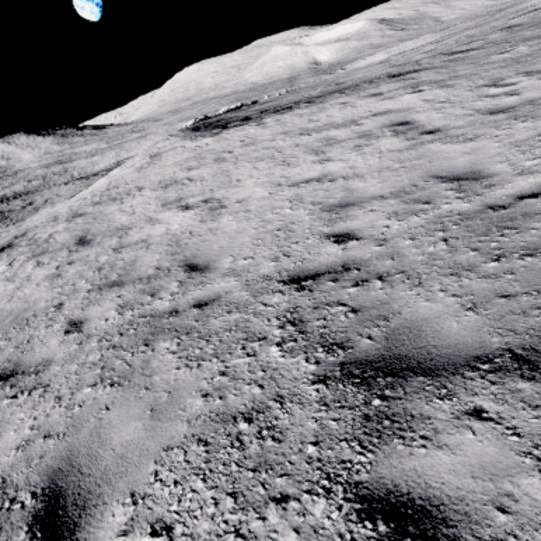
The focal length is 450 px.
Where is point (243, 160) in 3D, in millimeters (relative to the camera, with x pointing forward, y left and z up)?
(12486, 775, 3186)

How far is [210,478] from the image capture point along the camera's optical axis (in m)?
3.04

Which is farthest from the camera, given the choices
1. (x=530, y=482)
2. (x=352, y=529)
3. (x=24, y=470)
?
(x=24, y=470)

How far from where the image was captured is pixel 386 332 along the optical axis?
3697mm

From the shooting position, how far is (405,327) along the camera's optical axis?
3659mm

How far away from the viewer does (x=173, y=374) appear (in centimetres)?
445

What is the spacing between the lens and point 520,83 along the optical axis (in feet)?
29.5

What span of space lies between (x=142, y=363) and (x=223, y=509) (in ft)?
7.97

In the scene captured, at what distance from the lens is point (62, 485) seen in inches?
143

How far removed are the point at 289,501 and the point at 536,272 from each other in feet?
8.44

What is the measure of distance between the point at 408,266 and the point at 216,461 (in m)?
2.59

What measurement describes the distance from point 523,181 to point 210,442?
4.65 meters

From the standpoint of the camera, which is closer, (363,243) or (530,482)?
(530,482)

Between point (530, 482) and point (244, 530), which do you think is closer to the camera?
point (530, 482)

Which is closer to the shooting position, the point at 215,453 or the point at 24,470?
the point at 215,453

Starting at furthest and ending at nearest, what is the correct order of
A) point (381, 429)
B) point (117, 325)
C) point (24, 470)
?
point (117, 325)
point (24, 470)
point (381, 429)

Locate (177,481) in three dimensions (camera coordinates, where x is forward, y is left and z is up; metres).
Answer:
(3.15, 0.59, -1.32)

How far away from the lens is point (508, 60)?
438 inches

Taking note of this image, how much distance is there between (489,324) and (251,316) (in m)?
2.44

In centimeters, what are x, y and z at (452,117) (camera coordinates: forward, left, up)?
(886, -379, 321)

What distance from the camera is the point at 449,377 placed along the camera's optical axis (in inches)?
117

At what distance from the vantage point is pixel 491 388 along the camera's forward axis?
2.76 m

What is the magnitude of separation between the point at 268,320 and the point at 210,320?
865mm
